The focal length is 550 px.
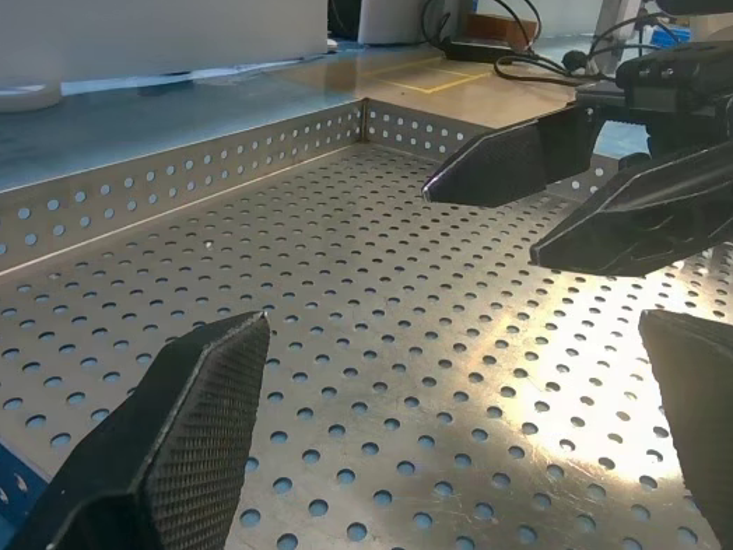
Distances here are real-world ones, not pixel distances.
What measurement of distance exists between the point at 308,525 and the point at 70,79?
1.784 feet

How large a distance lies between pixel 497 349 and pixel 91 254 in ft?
0.703

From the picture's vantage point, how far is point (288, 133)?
427mm

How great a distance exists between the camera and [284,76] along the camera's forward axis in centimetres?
72.2

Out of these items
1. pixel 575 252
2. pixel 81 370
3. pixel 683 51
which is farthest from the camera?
pixel 81 370

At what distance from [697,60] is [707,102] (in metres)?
0.014

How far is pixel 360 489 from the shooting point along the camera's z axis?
179 mm

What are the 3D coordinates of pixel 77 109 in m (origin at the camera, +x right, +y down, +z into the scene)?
(-0.268, -0.154, 0.523)

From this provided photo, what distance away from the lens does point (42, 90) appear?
1.716 feet

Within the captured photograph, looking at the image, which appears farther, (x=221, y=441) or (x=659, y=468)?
(x=659, y=468)

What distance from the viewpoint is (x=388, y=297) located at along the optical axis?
0.282 metres

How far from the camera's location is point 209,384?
0.077 metres

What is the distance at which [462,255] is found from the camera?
1.078 feet

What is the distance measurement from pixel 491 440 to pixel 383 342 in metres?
0.068

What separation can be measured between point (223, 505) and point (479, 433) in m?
0.146

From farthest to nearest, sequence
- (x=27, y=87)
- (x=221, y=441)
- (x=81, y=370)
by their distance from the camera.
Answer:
1. (x=27, y=87)
2. (x=81, y=370)
3. (x=221, y=441)

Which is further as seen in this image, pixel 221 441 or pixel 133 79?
pixel 133 79

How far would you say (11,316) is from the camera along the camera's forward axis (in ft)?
0.806

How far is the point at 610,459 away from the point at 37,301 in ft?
0.840

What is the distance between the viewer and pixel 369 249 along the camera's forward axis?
326mm

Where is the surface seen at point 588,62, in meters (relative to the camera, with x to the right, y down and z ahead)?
(0.369, -0.354, 0.893)

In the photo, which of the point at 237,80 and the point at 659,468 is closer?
the point at 659,468

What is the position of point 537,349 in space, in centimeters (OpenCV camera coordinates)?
(8.1, 3.5, 25.4)
